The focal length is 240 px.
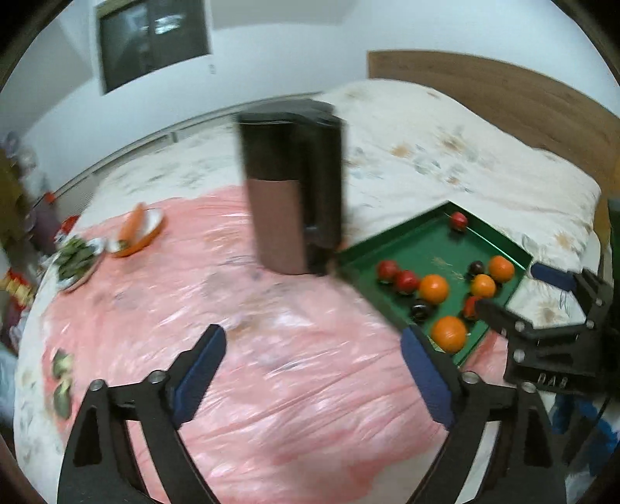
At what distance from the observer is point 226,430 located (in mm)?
177

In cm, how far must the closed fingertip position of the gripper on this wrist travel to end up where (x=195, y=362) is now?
6.9

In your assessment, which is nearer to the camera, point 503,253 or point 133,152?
point 503,253

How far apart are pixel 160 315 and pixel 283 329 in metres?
0.192

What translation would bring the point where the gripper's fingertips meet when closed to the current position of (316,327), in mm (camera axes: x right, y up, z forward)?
(6, -44, 146)

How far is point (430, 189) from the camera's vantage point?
0.501m

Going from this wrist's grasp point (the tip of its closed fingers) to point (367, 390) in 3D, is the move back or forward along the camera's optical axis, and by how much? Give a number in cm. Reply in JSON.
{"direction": "forward", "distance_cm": 7.3}

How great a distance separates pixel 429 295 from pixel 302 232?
0.594 ft

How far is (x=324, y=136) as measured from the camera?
18.3 centimetres

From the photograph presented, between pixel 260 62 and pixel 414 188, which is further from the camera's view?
pixel 260 62

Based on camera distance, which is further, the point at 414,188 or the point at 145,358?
the point at 414,188

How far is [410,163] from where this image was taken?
0.607 meters

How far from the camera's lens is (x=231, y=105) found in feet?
5.036

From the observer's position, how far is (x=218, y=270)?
35.8cm

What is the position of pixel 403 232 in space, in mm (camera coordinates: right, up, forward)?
(158, 51, 385)

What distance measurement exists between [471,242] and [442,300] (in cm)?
18.9

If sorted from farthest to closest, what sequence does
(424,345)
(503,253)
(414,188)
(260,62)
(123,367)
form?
(260,62)
(414,188)
(503,253)
(123,367)
(424,345)

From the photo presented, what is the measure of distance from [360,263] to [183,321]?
0.270m

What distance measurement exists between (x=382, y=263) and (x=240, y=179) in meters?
0.457

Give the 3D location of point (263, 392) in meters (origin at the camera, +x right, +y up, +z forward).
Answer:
(-0.048, -0.132, 0.211)

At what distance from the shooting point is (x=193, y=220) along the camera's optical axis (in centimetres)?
46.6

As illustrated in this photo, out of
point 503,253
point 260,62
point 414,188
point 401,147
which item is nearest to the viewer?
point 503,253

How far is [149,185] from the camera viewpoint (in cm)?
68.8

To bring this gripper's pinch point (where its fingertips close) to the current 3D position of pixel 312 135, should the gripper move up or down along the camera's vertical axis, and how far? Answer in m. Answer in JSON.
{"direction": "up", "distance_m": 0.145}

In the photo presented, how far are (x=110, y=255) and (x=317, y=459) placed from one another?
58.2cm

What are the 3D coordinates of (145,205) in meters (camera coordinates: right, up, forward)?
(-0.451, 0.152, 0.519)

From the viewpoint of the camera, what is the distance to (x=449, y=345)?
0.681 feet
